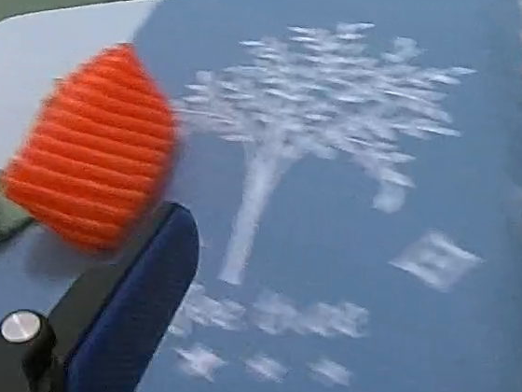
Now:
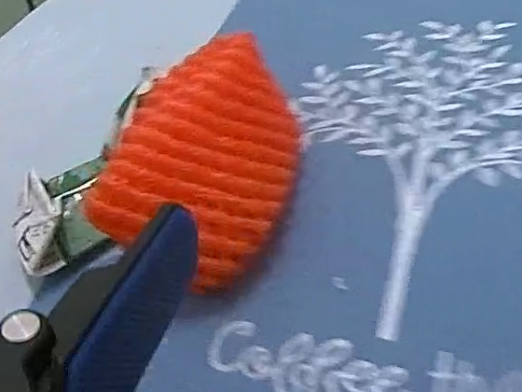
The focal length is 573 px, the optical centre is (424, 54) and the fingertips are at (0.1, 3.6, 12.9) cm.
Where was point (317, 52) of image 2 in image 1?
[198, 59]
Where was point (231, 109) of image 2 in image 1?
[114, 105]
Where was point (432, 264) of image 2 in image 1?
[273, 224]
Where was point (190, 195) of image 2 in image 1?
[81, 172]
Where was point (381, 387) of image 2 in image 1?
[223, 320]
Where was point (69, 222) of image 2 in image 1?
out of view
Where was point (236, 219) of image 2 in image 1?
[116, 191]
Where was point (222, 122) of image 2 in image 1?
[106, 115]
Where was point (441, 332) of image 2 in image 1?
[273, 276]
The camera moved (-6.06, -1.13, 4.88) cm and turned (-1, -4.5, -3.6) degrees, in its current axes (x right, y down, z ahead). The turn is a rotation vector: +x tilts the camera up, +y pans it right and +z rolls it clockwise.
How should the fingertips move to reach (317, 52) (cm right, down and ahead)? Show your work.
In image 1: (198, 59)
Lens distortion: too large to triangulate
Estimated depth ≈ 35.9 cm
Right of the camera = (x − centre x) × depth ÷ focal length = (317 − 424) × 35.9 ÷ 573 = -6.7 cm
Down from the camera = (y − centre y) × depth ÷ focal length = (52 − 54) × 35.9 ÷ 573 = -0.1 cm
From the fingertips = (right, down, depth) − fingertips = (-6.7, -0.1, 35.9) − (0.1, 3.6, 12.9) = (-6.8, -3.7, 23.0) cm
Is that point where the fingertips would close? no
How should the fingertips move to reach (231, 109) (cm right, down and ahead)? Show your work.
In image 1: (114, 105)
Lens distortion: too large to triangulate
Estimated depth ≈ 23.0 cm
Right of the camera ≈ -8.1 cm
Down from the camera ≈ 2.3 cm
From the fingertips = (right, down, depth) − fingertips = (-8.1, 2.3, 23.0) − (0.1, 3.6, 12.9) = (-8.2, -1.3, 10.1) cm
Is that point where the fingertips would close? no
